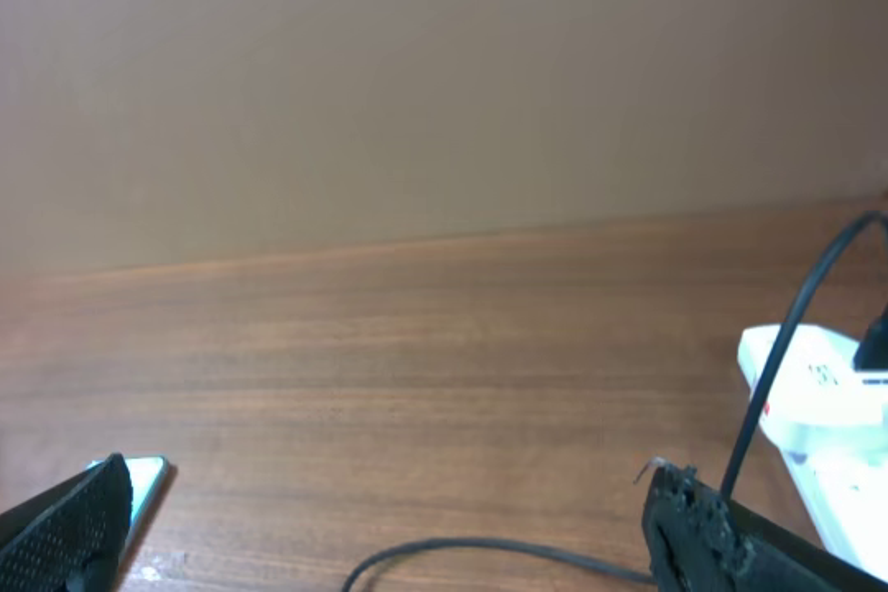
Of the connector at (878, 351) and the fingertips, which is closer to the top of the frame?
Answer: The connector at (878, 351) is closer to the top edge than the fingertips.
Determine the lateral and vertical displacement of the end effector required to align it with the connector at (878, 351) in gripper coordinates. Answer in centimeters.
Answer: You'd move 23.3 cm to the right and 5.8 cm down.
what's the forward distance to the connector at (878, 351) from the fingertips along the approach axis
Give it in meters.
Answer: The connector at (878, 351) is 0.148 m ahead.
